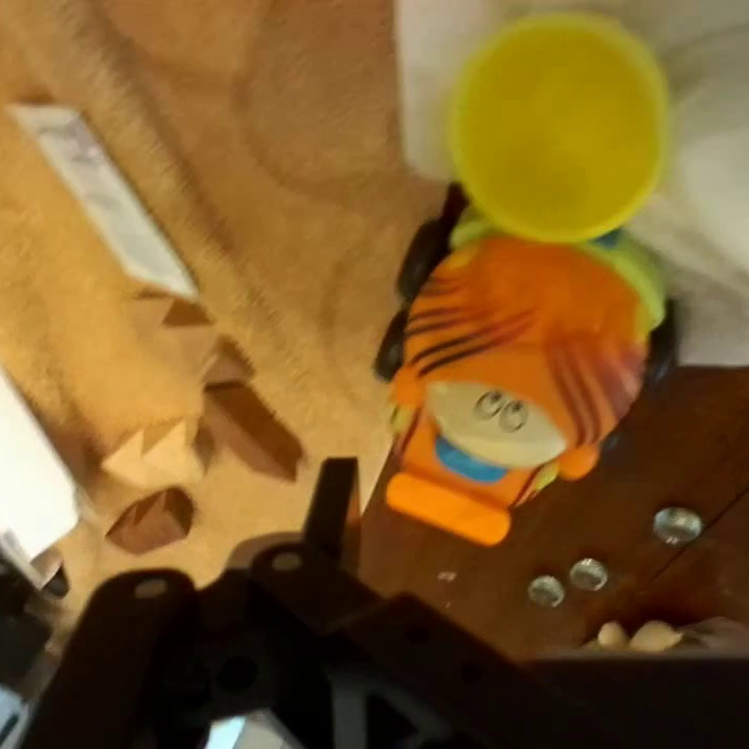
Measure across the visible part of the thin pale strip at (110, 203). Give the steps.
True size: about 9.5 cm
Endpoints: (40, 105), (176, 296)
Apparent size = sqrt((176 - 40)^2 + (296 - 105)^2) = 234 px
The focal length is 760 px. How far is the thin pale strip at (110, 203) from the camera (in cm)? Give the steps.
Distance from the camera = focal length * true size / apparent size = 760 * 9.5 / 234 = 30.9 cm
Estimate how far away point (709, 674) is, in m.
0.09
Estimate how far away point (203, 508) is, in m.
0.50
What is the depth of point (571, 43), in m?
0.21
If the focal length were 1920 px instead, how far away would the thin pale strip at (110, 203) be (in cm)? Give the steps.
Distance from the camera = focal length * true size / apparent size = 1920 * 9.5 / 234 = 77.9 cm
